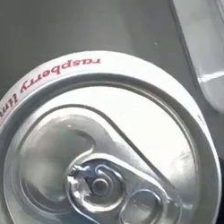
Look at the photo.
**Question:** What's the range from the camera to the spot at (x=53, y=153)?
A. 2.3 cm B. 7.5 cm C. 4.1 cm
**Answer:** B.

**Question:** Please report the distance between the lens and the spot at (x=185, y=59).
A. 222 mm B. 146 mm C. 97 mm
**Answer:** A.

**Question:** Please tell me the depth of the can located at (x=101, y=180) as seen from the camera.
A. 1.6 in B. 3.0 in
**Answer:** B.

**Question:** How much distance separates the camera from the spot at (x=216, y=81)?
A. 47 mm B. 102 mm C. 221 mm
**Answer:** C.

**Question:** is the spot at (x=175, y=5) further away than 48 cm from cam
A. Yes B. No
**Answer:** B.

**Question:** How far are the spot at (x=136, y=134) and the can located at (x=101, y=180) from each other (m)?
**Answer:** 0.015 m

